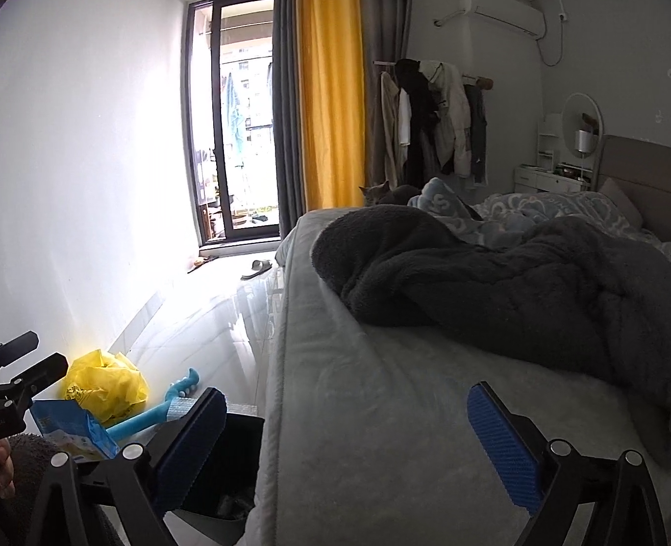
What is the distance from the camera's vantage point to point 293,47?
1.587 metres

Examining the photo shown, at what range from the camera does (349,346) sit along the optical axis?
1.403 ft

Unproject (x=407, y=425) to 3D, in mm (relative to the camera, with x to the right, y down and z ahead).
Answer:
(76, 160, 283)

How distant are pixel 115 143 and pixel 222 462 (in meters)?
1.491

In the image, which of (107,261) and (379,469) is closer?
(379,469)

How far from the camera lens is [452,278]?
16.86 inches

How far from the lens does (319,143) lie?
6.196ft

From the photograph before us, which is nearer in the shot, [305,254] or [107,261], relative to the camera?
[305,254]

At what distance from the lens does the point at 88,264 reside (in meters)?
0.950

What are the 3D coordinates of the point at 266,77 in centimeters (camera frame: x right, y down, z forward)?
(-54.6, -154.8, 196.5)

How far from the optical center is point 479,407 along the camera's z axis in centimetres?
9.3

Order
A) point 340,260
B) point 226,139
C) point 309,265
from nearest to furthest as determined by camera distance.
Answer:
point 340,260, point 309,265, point 226,139

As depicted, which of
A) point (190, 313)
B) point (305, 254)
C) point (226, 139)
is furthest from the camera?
point (226, 139)

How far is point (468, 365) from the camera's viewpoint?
14.98 inches

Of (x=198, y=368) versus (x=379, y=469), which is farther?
(x=198, y=368)

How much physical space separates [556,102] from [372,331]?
2.748 m

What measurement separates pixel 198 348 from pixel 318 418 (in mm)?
1063

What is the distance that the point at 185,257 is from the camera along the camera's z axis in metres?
2.034

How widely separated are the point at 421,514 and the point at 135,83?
2.054 metres

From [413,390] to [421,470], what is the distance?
0.388 ft

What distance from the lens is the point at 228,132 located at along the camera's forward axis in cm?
212.0

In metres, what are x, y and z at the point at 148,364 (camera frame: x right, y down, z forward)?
(-0.806, 0.370, 1.067)

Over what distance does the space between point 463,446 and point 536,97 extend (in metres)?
2.925
